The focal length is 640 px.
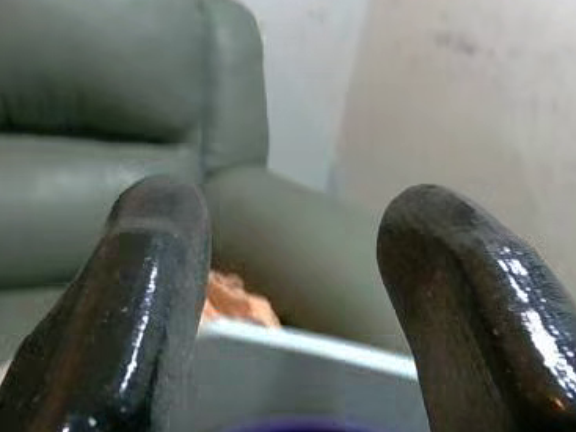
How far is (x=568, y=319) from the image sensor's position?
0.067 meters

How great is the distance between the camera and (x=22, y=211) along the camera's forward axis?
0.923 metres

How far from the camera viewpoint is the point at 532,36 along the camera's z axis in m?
1.161

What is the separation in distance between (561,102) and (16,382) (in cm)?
119.2

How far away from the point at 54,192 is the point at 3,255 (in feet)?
0.381

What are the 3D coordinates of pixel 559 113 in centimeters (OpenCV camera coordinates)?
(47.3, -18.0, 112.4)

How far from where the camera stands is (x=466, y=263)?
0.244 ft

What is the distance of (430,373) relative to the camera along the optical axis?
0.087m

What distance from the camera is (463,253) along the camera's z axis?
76 millimetres

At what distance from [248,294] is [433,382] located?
912 mm

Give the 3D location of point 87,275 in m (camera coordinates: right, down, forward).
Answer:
(-0.022, 0.006, 0.069)

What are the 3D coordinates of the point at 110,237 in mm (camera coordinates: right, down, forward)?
(-21, 3, 75)

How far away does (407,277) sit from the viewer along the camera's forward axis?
95 millimetres

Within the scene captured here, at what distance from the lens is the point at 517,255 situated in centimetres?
7.4

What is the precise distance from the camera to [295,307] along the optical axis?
2.987ft
